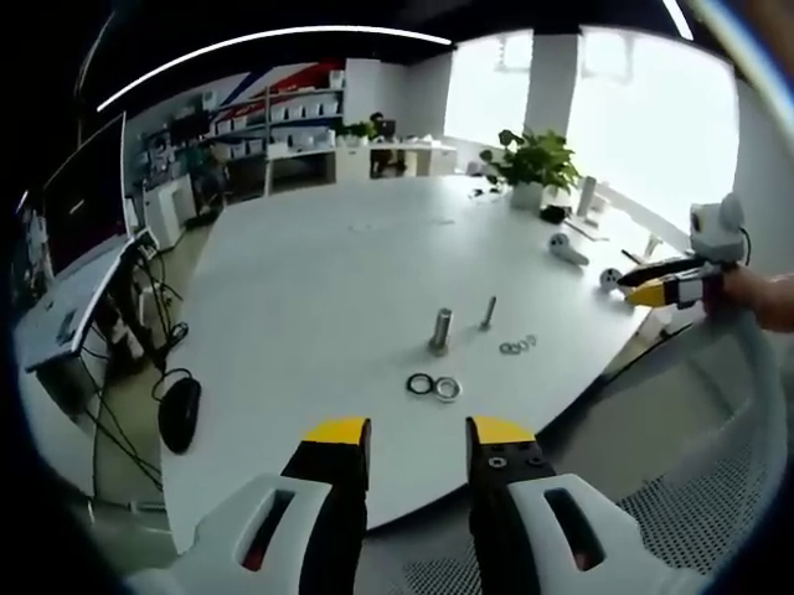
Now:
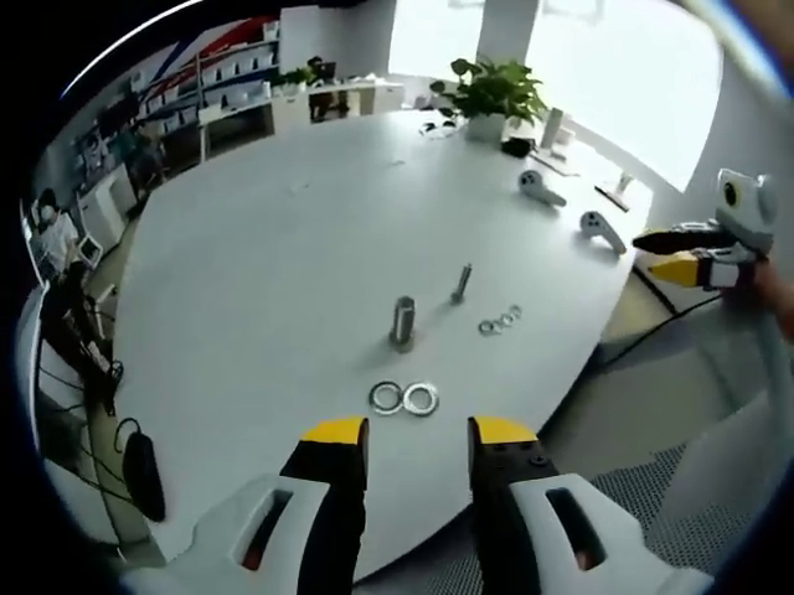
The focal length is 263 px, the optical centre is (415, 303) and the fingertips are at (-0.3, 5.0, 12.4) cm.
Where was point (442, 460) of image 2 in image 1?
[455, 440]
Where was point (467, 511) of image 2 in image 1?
[467, 487]
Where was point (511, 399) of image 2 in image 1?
[519, 402]
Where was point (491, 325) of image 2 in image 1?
[510, 347]
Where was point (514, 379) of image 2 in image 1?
[523, 388]
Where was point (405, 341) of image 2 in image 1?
[441, 346]
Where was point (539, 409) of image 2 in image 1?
[542, 414]
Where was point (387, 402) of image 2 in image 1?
[421, 388]
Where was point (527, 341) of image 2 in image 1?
[539, 363]
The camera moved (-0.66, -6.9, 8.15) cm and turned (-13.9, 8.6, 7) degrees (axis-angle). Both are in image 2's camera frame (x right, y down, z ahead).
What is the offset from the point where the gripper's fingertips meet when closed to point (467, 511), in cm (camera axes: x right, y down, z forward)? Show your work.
In image 1: (467, 487)
Lens distortion: too large to triangulate
Depth ~ 18.7 cm
Right of the camera ~ 4.9 cm
Down from the camera ~ 19.6 cm
From the fingertips = (right, down, depth) - fingertips = (4.9, 19.6, 18.7) - (-0.3, 5.0, 12.4) = (5.2, 14.6, 6.3) cm
Between the fingers? no
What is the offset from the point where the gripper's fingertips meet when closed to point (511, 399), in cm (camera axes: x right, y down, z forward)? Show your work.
In image 1: (519, 402)
Lens distortion: large, but it mostly cancels out here
With the camera's turn undone = (519, 402) rotated by (13.9, -8.6, -7) degrees = (478, 322)
Parallax in y = 322 - 399 = -77 px
Pixels from centre = 322 - 303 = 19 px
Depth = (focal length * move down - pixels from centre * move ahead) / parallax = (263 * (-6.9) - 19 * 8.15) / (-77) = (-1814.7 - 154.85) / (-77) = -1969.55 / (-77) = 25.6 cm
Right of the camera ~ 10.3 cm
Down from the camera ~ 10.3 cm
From the fingertips = (right, down, depth) - fingertips = (10.3, 10.3, 25.6) - (-0.3, 5.0, 12.4) = (10.6, 5.3, 13.2) cm
Between the fingers? no
